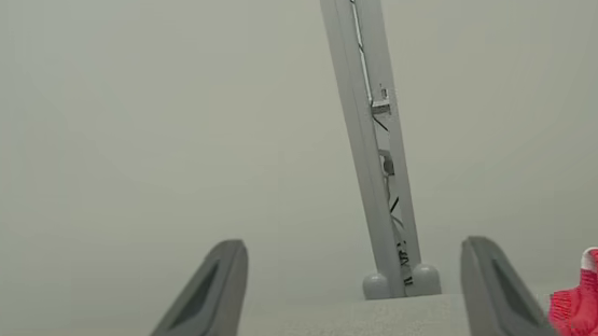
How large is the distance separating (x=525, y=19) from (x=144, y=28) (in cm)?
47.9

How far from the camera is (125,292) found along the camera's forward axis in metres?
0.86

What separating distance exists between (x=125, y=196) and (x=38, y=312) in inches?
11.40

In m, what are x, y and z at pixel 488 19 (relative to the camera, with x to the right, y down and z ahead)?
(0.228, -0.178, 0.634)

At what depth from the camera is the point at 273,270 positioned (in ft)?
2.60

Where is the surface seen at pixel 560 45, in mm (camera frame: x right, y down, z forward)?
(314, -147, 622)

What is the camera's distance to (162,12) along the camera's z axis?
71.3cm

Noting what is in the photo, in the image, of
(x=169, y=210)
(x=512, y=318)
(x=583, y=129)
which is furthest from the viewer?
(x=169, y=210)

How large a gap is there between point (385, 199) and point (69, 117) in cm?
46.1

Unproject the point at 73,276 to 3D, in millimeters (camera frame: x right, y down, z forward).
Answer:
(-360, 175, 870)

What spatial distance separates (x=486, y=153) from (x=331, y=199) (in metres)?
0.22

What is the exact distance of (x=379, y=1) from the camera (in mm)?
659

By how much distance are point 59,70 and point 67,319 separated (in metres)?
0.41

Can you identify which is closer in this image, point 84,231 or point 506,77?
point 506,77

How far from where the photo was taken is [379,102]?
0.70 m

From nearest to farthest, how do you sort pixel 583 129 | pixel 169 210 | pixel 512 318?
pixel 512 318 → pixel 583 129 → pixel 169 210

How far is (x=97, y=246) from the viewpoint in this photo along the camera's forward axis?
2.765ft

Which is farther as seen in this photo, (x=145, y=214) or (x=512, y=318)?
(x=145, y=214)

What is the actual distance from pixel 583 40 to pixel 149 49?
0.55m

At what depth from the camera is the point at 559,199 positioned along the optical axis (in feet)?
2.22

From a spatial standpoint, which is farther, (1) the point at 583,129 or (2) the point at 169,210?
(2) the point at 169,210

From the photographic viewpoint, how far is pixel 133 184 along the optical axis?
0.80 meters

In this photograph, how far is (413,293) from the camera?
0.76 m
